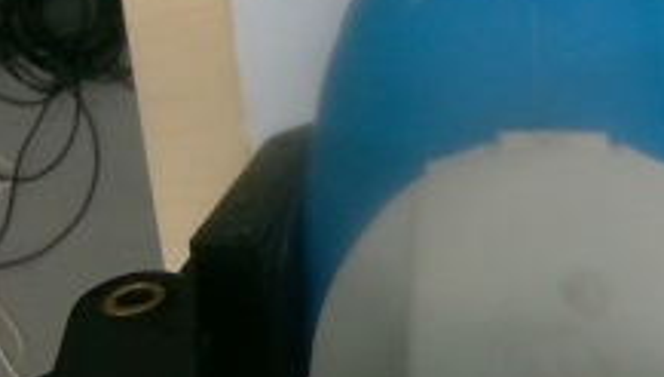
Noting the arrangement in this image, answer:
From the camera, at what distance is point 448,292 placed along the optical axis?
0.055 metres

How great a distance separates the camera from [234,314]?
0.075 m

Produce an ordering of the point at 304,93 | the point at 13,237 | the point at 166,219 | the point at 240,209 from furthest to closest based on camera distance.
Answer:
1. the point at 13,237
2. the point at 166,219
3. the point at 304,93
4. the point at 240,209

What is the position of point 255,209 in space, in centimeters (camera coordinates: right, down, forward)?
(-0.8, 0.2, 7.9)

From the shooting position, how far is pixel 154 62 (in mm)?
475

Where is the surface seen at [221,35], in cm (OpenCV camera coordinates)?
(-7.3, -10.4, 45.9)

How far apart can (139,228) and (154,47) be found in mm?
690

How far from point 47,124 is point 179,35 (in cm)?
76.2

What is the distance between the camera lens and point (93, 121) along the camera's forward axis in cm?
112.4

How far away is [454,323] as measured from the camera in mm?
54

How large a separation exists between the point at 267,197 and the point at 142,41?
16.74 inches

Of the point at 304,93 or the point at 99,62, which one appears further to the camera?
the point at 99,62

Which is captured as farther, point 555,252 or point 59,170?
point 59,170

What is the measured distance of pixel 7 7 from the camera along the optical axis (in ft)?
3.700

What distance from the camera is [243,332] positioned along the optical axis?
7.5 centimetres

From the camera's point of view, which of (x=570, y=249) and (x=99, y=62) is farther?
(x=99, y=62)

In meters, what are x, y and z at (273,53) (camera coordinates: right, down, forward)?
(-0.037, -0.089, 0.443)

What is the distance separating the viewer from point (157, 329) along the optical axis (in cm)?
6.9

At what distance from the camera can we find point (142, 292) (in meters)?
0.075

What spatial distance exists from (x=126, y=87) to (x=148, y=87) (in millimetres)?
662

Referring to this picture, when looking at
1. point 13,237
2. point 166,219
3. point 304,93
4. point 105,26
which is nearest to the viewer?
point 304,93

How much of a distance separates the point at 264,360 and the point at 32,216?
3.891ft
